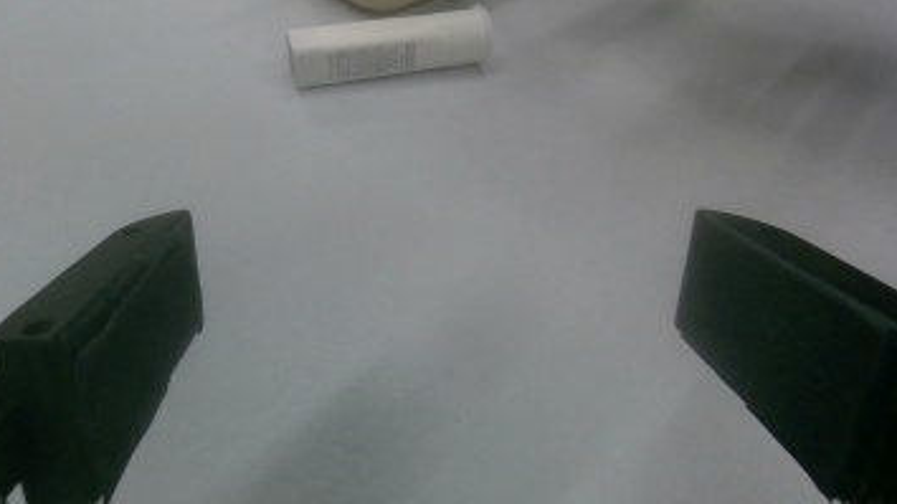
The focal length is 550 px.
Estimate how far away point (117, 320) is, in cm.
6.9
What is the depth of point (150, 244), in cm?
8.2
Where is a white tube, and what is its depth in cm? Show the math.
Pixel: (373, 49)
Endpoints: (290, 60), (491, 34)
Size in the image = √((491 − 290)² + (60 − 34)²) = 203 px
Actual size ≈ 8.9 cm
Depth = focal length × actual size / size in the image = 550 × 8.9 / 203 = 24.1 cm
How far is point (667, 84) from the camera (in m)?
0.26
